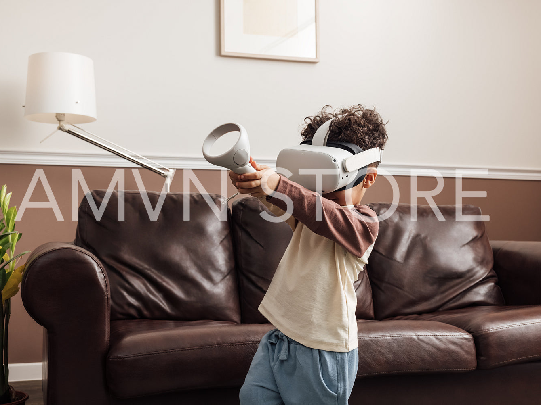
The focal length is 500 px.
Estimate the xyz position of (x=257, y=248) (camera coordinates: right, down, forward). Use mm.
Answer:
(-50, 184, 2021)

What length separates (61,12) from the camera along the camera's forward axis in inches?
97.3

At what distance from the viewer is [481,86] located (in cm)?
309

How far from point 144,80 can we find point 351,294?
1841 millimetres

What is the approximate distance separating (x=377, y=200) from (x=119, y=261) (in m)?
1.57

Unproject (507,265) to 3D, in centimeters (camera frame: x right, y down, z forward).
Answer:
(106, 28, 228)

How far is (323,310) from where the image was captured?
1.12 m

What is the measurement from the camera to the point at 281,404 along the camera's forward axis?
3.77 feet

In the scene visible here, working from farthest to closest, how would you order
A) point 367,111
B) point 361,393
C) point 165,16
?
point 165,16 > point 361,393 > point 367,111

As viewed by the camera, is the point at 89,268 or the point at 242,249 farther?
the point at 242,249

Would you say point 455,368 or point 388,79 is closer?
point 455,368

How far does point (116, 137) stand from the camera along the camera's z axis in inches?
100

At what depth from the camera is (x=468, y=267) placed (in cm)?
221

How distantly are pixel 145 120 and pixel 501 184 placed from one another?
214 cm

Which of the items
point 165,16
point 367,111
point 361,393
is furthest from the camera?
point 165,16

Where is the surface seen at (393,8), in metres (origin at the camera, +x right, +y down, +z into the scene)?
(0.72, -1.13, 2.95)

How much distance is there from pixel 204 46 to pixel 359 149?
5.74 feet

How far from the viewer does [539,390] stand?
170 centimetres

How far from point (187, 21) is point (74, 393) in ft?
6.37

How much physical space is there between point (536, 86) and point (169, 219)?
252 centimetres

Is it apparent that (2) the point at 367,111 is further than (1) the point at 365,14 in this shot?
No

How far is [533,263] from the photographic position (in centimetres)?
216

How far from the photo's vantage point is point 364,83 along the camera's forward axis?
2.90m
